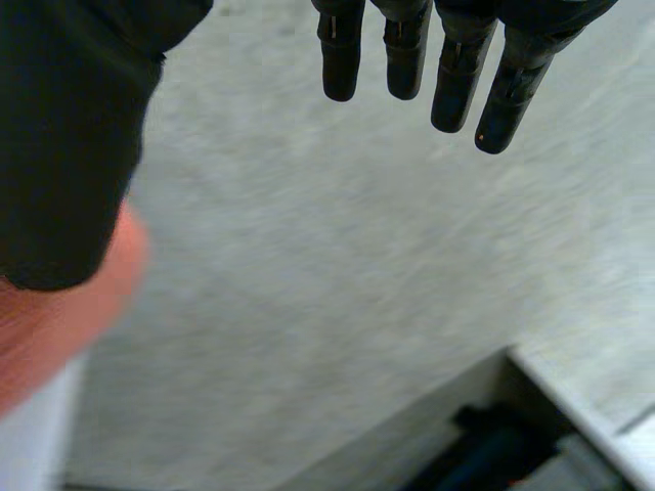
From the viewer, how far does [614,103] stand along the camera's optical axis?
2.393 ft

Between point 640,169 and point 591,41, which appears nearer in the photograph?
point 591,41

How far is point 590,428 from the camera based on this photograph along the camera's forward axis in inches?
36.15

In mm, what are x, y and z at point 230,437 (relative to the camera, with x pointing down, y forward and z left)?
(434, 891, 207)

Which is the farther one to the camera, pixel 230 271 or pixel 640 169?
pixel 640 169

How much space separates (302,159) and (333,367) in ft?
1.590

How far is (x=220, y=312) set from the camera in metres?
0.699

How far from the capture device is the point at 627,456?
853 millimetres

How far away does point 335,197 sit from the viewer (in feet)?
2.132

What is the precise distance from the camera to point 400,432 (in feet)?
3.653

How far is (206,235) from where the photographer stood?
2.011 ft

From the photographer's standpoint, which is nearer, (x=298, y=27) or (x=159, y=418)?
(x=298, y=27)

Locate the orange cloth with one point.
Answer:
[52,327]

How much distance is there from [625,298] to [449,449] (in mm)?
687

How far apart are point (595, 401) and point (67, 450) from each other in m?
1.621

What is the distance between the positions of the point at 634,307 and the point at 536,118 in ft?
2.664

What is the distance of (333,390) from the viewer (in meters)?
0.916

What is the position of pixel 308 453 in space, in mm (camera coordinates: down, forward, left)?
(542, 1027, 39)
